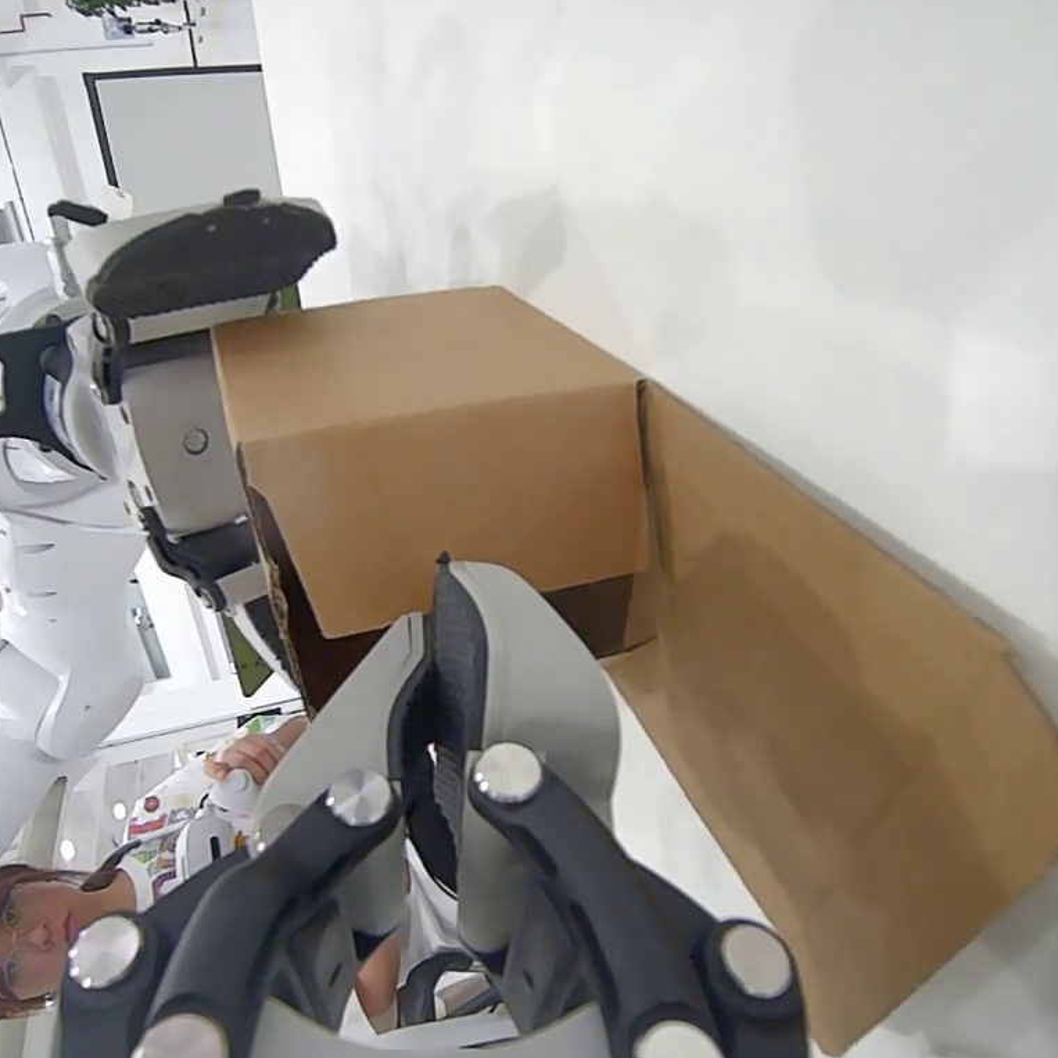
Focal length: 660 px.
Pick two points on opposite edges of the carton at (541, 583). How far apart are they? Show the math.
Actual size ≈ 17.0 cm
Edges: (218, 368), (1014, 899)
Apparent size = √((1014 - 218)² + (899 - 368)²) = 957 px
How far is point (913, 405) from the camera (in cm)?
7.9
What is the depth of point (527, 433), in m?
0.13
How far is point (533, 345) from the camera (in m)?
0.15
